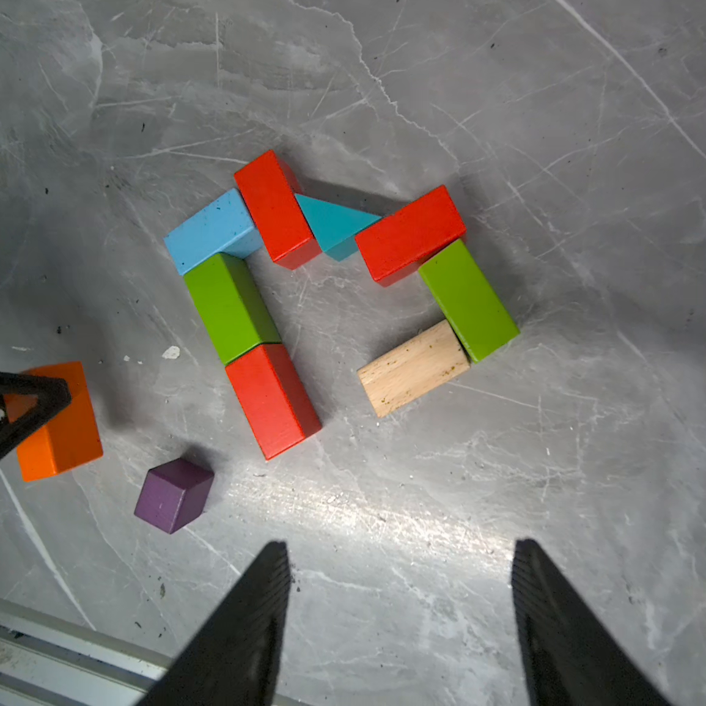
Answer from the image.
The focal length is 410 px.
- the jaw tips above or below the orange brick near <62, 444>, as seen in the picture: below
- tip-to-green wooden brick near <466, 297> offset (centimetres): right: 5; up: 0; forward: 15
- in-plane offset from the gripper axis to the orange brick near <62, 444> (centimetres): left: 19; down: 8
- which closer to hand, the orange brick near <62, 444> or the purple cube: purple cube
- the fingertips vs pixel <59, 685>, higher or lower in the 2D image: higher
